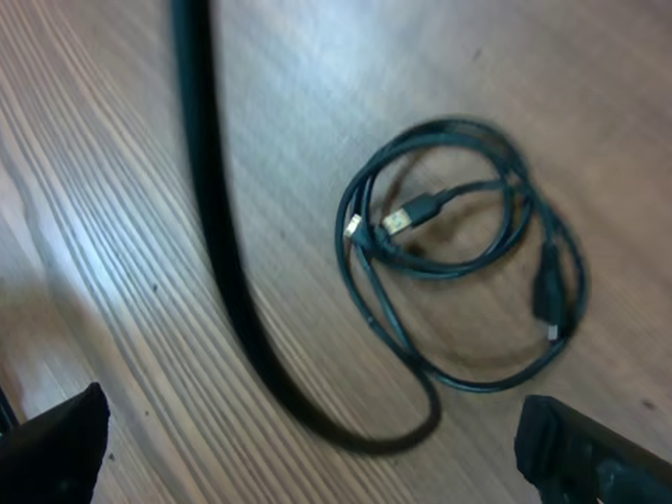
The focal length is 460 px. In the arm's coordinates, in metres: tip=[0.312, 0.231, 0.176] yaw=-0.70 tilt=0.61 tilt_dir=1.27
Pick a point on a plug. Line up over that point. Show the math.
Plug: pixel (549, 286)
Where the gripper would land: (400, 346)
Gap right in the image ≈ 0.084 m
Gap up in the image ≈ 0.035 m
Image right, in the arm's axes = (cos(yaw), sin(yaw)) = (cos(-0.70), sin(-0.70)) = (0.765, -0.644)
Image up, in the arm's axes = (-sin(yaw), cos(yaw)) = (0.644, 0.765)
Move = gap right × image right + gap up × image up = 0.084 × (0.765, -0.644) + 0.035 × (0.644, 0.765) = (0.087, -0.027) m
New position = tip + move = (0.312, 0.231) + (0.087, -0.027) = (0.399, 0.204) m
Length of the move = √(0.087² + (-0.027)²) = 0.091 m
Lined up before moving (within 0.02 m)? 0.091 ≥ 0.02, so no
